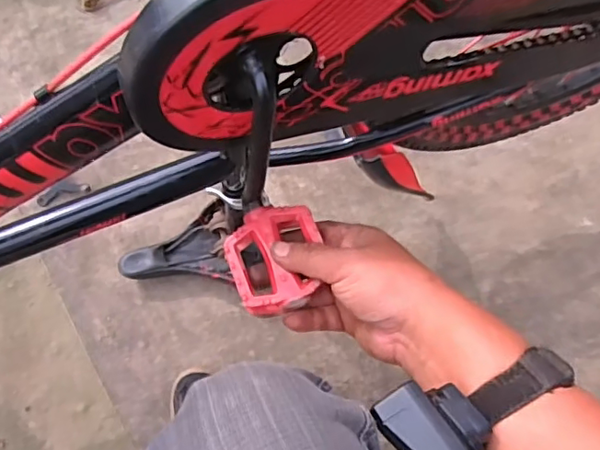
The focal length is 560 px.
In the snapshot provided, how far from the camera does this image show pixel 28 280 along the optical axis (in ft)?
2.41

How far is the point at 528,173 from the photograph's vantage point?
910 millimetres

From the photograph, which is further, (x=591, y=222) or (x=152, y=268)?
(x=591, y=222)

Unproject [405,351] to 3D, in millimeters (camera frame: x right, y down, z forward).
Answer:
(67, 83, 382)

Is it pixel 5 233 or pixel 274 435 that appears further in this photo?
pixel 5 233

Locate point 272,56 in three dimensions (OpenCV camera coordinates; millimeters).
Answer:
(-19, -108, 364)

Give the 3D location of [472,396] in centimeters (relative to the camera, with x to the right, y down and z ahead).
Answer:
(9.7, 9.8, 33.9)

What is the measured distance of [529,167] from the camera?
0.91m

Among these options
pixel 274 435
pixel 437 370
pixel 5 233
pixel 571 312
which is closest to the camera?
pixel 274 435

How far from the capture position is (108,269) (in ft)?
2.50

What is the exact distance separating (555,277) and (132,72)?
2.428ft

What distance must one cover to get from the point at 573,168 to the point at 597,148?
0.171 feet

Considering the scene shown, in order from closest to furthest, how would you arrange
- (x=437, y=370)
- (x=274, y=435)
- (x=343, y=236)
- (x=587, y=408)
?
(x=274, y=435)
(x=587, y=408)
(x=437, y=370)
(x=343, y=236)

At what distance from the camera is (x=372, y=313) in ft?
1.24

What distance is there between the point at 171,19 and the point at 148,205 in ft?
0.94

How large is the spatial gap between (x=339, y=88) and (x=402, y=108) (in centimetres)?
16.9

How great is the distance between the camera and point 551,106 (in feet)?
2.33

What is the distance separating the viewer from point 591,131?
3.115ft

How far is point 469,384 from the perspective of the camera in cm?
34.8

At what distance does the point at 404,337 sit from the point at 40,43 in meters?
0.75

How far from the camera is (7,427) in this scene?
2.220ft

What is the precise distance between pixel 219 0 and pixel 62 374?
0.60 metres

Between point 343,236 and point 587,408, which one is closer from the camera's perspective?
point 587,408
